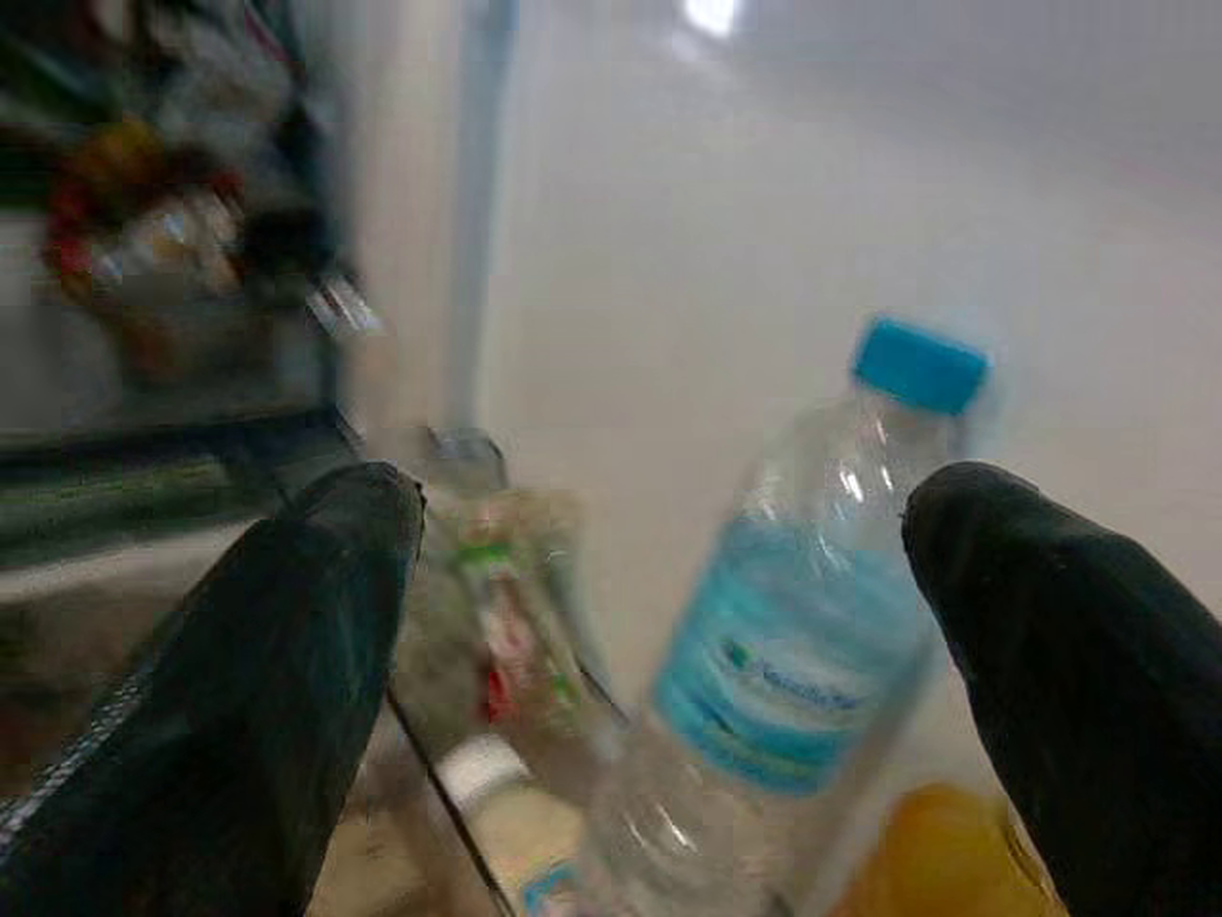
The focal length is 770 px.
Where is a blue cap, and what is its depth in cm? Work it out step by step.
Pixel: (927, 371)
Opposite edges: (859, 346), (976, 389)
Span in pixels = sqrt((976 - 859)^2 + (389 - 346)^2) = 125 px
Actual span: about 2.9 cm
Distance = focal length * actual span / span in pixels = 770 * 2.9 / 125 = 17.9 cm
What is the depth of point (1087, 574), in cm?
6.8
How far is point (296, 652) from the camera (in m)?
0.062
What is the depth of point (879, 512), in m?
0.196
